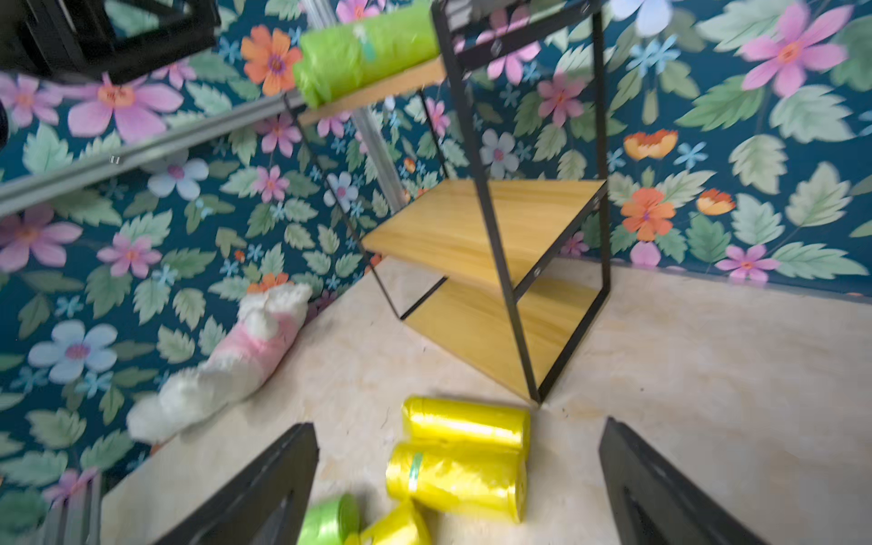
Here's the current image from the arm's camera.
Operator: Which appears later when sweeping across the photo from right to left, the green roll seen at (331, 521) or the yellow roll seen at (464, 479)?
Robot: The green roll
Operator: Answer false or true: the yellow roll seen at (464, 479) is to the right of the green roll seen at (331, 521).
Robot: True
